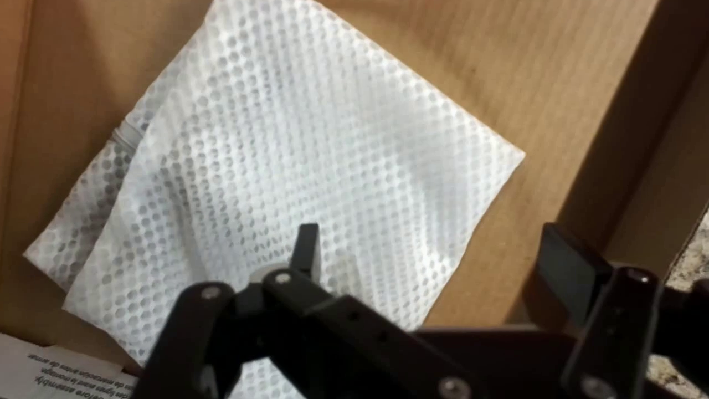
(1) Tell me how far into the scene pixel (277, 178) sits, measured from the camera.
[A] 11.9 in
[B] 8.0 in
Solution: B
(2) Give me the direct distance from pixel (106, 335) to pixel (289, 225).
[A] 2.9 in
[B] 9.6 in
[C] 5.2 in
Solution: C
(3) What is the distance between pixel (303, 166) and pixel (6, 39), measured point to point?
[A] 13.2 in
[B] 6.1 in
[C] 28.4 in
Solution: B
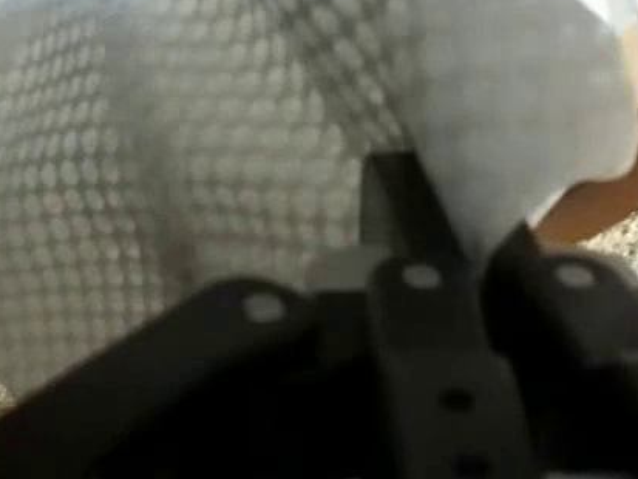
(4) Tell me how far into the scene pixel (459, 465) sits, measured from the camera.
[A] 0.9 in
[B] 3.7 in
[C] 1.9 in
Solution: B
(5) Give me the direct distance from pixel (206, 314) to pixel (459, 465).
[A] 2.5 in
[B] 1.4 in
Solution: B
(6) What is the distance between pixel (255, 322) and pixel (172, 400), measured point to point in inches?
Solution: 0.6 in
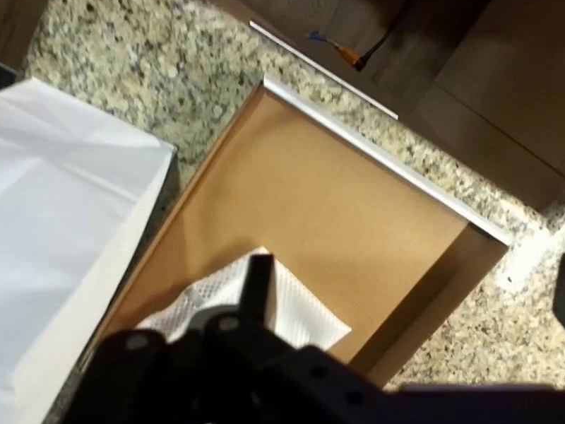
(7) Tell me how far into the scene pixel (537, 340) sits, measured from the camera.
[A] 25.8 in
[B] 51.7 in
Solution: A
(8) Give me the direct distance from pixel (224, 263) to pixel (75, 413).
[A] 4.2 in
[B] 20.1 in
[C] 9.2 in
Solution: B
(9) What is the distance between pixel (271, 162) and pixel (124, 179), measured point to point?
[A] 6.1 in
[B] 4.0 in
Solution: A
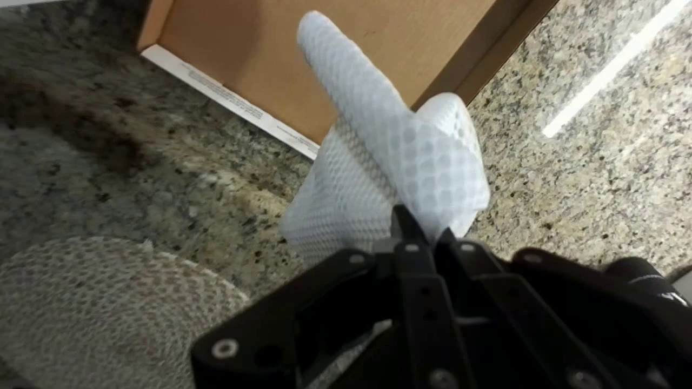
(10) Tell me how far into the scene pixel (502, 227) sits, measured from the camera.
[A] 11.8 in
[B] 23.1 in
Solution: B
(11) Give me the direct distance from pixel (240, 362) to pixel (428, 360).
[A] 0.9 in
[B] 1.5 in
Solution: B
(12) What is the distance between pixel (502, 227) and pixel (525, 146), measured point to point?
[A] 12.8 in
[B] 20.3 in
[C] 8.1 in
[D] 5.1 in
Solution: D
